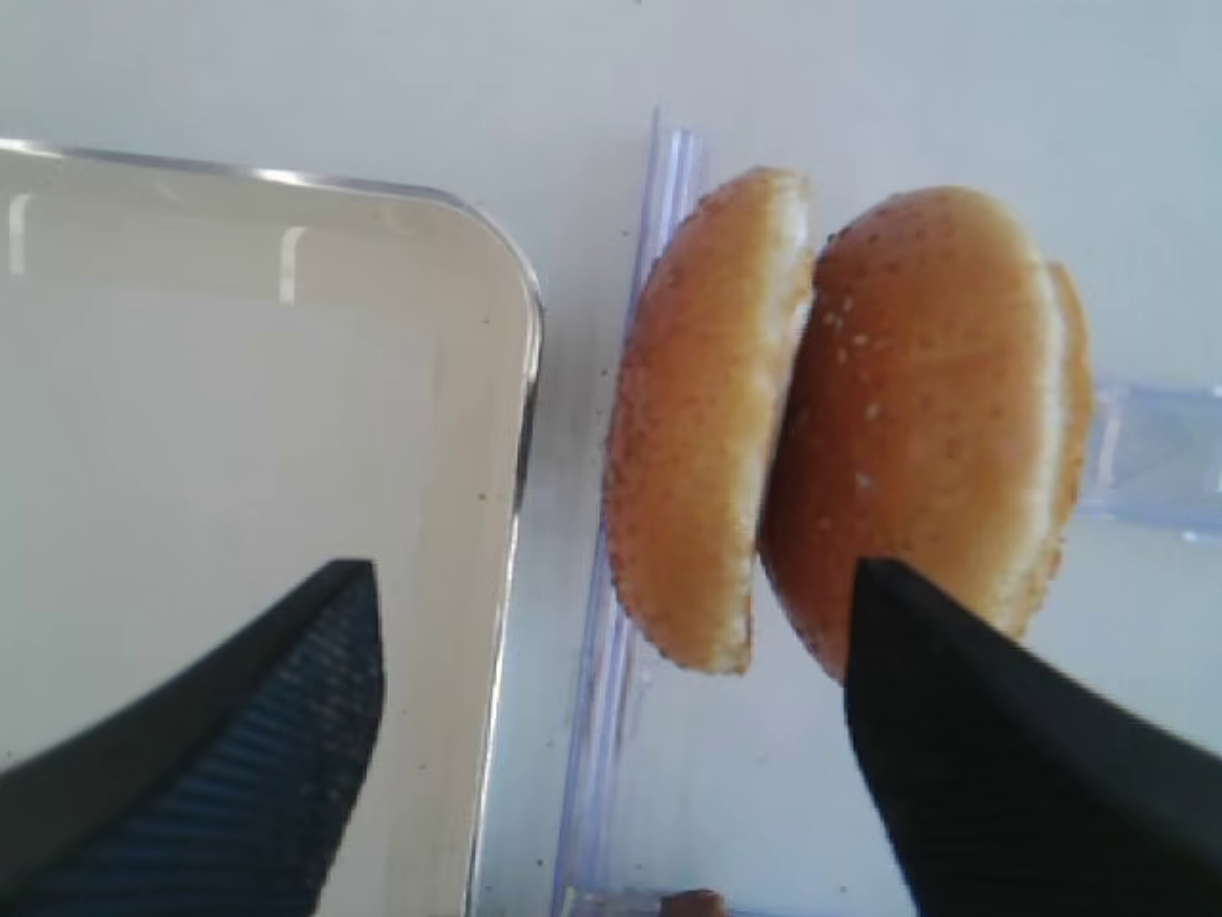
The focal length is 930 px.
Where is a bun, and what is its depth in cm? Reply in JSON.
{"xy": [722, 306], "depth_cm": 13.5}
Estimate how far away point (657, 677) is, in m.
0.243
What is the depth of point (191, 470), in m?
0.238
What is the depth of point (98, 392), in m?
0.236
